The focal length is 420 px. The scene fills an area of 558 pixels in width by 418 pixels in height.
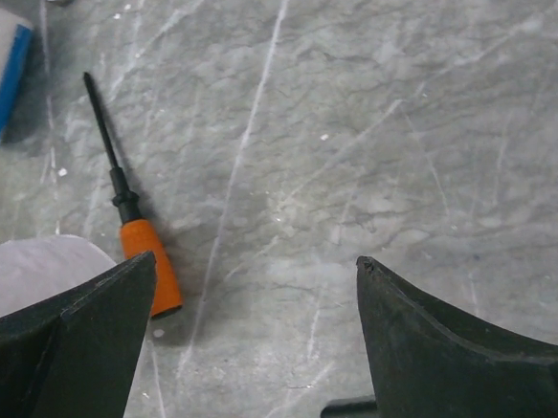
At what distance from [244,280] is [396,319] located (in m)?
0.17

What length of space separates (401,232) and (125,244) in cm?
17.1

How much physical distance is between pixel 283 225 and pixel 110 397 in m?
0.16

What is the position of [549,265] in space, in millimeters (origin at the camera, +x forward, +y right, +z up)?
(210, 136, -28)

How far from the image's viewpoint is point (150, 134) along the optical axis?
28.6 centimetres

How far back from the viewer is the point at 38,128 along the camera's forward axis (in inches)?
12.56

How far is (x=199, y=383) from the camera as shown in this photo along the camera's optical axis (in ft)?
0.89

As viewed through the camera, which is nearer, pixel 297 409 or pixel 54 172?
pixel 297 409

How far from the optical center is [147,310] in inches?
5.52

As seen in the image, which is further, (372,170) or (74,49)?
(74,49)

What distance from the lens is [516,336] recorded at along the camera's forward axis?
0.08 meters

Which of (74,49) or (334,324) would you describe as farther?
(74,49)

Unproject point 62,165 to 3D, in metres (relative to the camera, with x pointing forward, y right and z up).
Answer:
(0.311, -0.165, 0.034)

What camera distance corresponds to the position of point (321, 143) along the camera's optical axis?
24.8 cm

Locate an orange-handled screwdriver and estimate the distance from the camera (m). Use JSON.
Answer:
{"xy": [135, 234], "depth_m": 0.264}

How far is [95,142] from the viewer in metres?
0.30

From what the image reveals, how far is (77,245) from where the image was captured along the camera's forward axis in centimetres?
21.8

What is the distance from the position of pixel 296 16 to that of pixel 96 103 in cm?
15.4
